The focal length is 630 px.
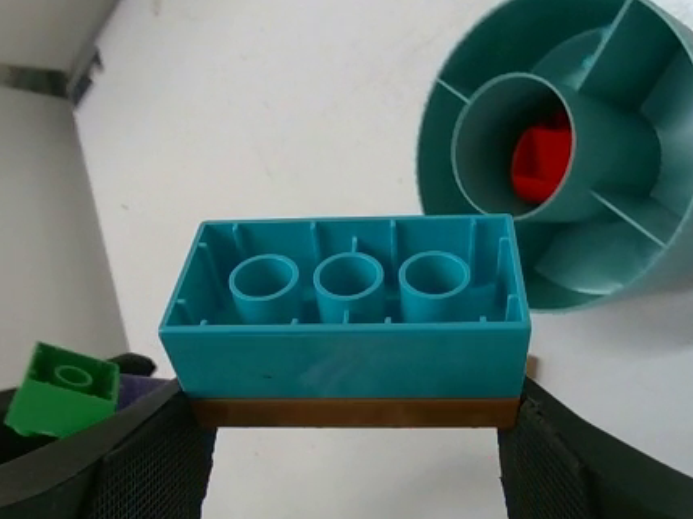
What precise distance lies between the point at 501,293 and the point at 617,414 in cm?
28.8

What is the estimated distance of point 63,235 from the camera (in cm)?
93.4

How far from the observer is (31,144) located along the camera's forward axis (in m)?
0.95

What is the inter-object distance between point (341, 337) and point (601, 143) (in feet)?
0.68

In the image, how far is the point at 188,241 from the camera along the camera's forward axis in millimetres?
715

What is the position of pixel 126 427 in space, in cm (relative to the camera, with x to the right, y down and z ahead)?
(-3.6, 2.7, 10.3)

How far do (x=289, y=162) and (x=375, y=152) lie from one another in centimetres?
10.6

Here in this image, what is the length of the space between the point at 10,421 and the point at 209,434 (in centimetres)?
12.5

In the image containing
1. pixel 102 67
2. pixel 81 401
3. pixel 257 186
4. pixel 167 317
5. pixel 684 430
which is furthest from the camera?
pixel 102 67

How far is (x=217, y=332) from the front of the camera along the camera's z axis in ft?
0.36

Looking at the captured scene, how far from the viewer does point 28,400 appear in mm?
225

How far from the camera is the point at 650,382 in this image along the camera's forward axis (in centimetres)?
34.7

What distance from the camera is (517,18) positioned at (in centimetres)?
31.5

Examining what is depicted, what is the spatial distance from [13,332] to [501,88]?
77.0 cm

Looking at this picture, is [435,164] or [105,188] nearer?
[435,164]

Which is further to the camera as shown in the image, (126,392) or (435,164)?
(435,164)

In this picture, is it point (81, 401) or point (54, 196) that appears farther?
point (54, 196)

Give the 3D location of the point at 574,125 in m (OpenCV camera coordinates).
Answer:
(0.091, -0.053, 0.251)

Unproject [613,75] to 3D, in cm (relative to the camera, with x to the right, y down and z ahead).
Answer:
(12.0, -8.3, 28.4)

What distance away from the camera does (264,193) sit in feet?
1.99

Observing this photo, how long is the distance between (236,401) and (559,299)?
0.780 ft

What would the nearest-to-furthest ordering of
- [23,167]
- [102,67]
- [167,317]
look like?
[167,317], [102,67], [23,167]

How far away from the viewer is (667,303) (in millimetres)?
339
